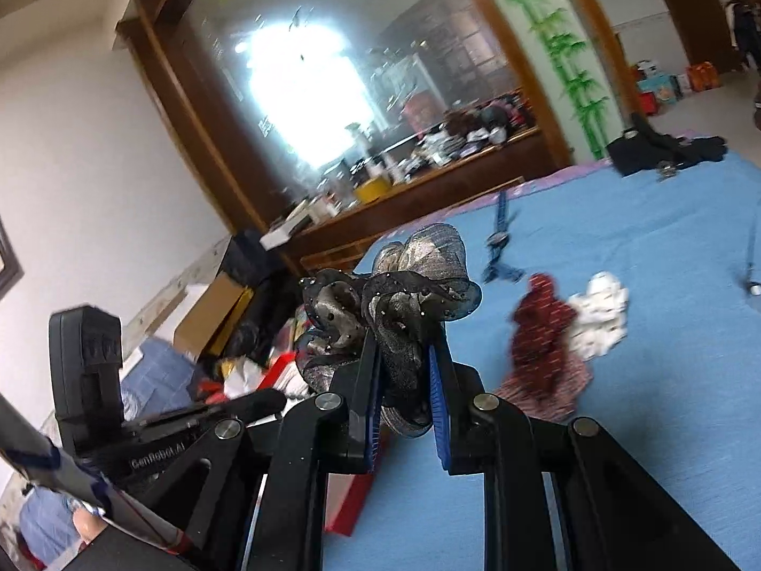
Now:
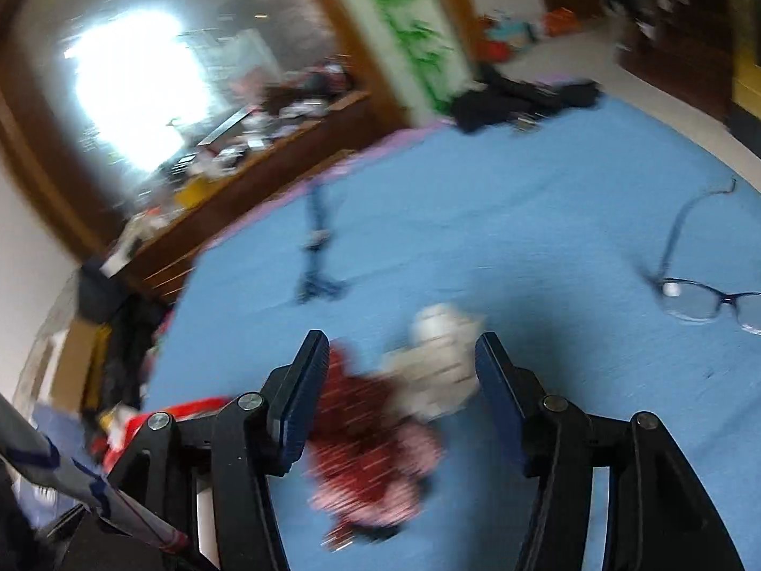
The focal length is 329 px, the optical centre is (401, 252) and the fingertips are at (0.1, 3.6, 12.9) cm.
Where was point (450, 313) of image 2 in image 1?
[608, 277]
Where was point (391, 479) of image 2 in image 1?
[559, 380]
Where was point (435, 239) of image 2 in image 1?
[593, 247]
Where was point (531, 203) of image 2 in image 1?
[665, 229]
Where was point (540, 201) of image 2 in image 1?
[672, 228]
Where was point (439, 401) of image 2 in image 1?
[594, 342]
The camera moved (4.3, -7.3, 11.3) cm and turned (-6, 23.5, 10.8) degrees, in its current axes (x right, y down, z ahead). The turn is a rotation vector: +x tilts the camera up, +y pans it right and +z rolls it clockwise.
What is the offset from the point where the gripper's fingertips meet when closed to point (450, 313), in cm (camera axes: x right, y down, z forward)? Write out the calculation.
In image 1: (608, 277)
Lens distortion: large, but it has little effect on this depth
With the camera's turn undone = (608, 277) rotated by (6, -23.5, -10.8) degrees = (450, 219)
Parallax in y = 219 − 313 = -94 px
Pixels from centre = 219 − 252 = -33 px
Depth = (focal length × move down − pixels from centre × move ahead) ÷ parallax = (329 × (-7.3) − (-33) × 11.3) ÷ (-94) = (-2401.7 − (-372.9)) ÷ (-94) = -2028.8 ÷ (-94) = 21.6 cm
Right of the camera = (x − centre x) × depth ÷ focal length = (450 − 401) × 21.6 ÷ 329 = 3.2 cm
Down from the camera = (y − centre y) × depth ÷ focal length = (313 − 252) × 21.6 ÷ 329 = 4.0 cm
From the fingertips = (right, down, depth) − fingertips = (3.2, 4.0, 21.6) − (0.1, 3.6, 12.9) = (3.1, 0.4, 8.7) cm
Between the fingers? no
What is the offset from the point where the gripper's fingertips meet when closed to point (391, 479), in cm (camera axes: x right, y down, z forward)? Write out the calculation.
In image 1: (559, 380)
Lens distortion: too large to triangulate
Estimated depth ≈ 15.3 cm
Right of the camera ≈ -0.5 cm
Down from the camera ≈ 12.7 cm
From the fingertips = (right, down, depth) − fingertips = (-0.5, 12.7, 15.3) − (0.1, 3.6, 12.9) = (-0.6, 9.1, 2.4) cm
Between the fingers? no
